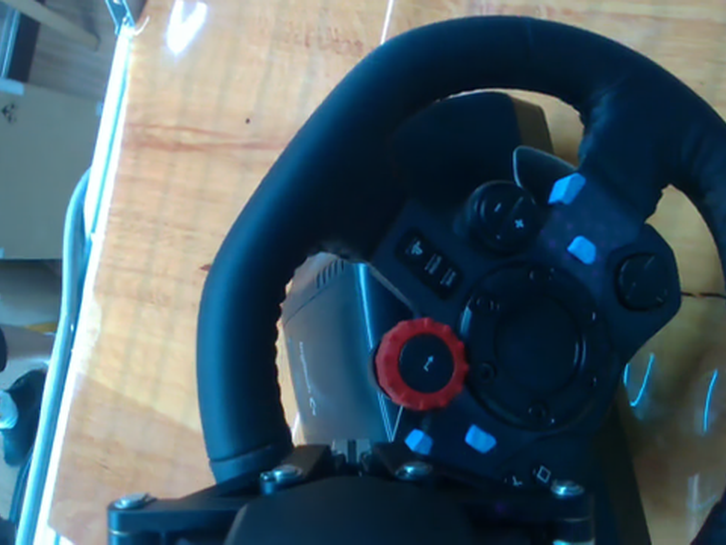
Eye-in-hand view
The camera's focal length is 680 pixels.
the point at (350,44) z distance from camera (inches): 20
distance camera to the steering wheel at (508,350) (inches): 11
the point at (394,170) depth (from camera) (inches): 10
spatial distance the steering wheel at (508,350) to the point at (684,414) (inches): 8
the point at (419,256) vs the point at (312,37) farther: point at (312,37)
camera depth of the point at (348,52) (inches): 20
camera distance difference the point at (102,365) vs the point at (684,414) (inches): 9
